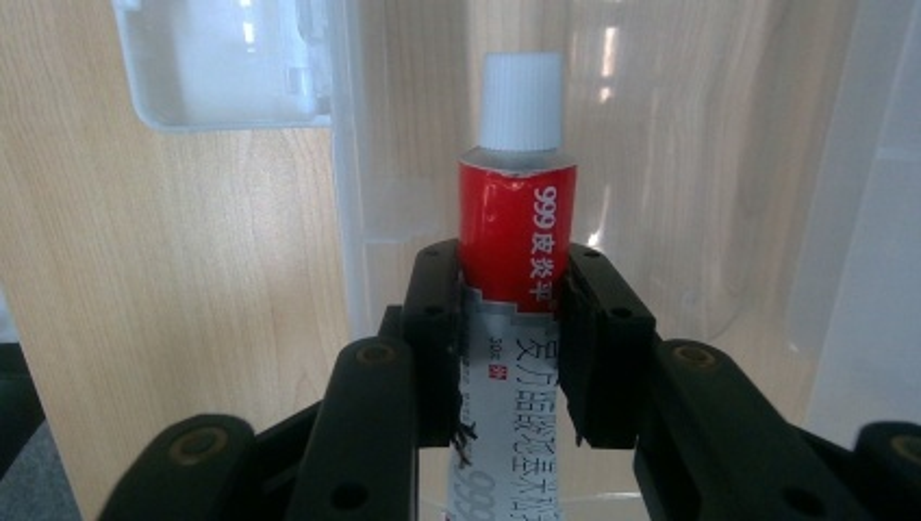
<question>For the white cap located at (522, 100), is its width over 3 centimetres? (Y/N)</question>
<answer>N.</answer>
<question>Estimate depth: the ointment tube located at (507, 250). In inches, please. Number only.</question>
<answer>3.4</answer>
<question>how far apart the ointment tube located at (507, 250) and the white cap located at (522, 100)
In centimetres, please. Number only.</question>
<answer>2.7</answer>
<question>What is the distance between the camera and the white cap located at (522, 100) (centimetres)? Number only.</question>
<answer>8.3</answer>
